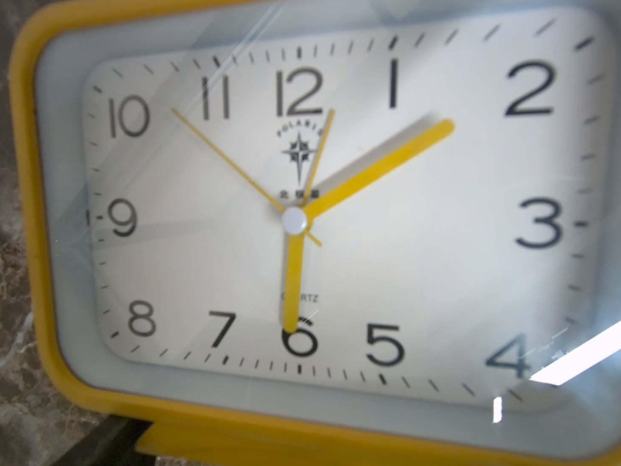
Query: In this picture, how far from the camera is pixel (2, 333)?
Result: 13.5 centimeters
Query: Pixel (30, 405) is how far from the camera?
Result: 13.6 centimeters
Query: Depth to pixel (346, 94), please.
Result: 6.6 centimeters
